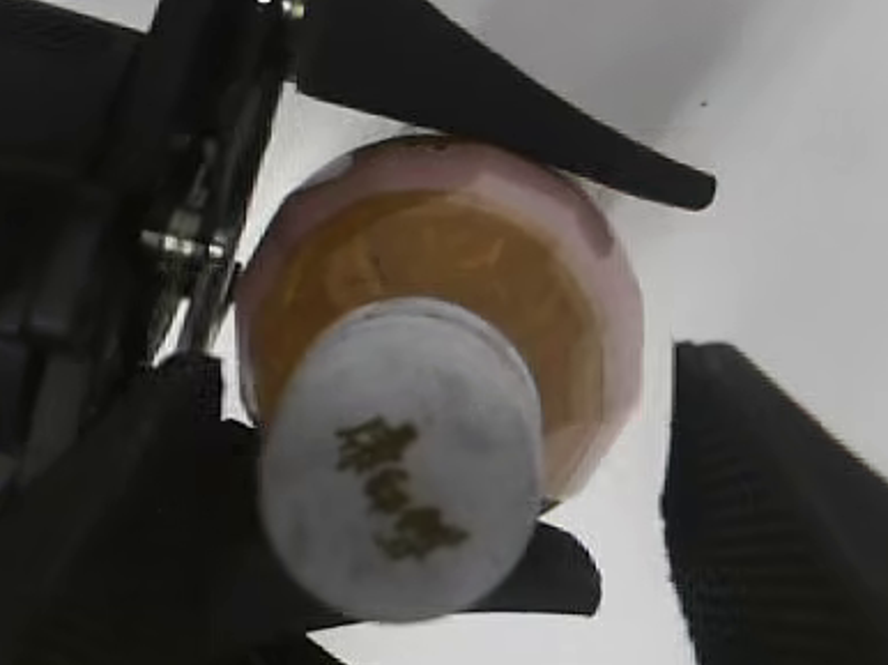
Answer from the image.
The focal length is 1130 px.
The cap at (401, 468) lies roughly 0.6 inches from the fingertips.
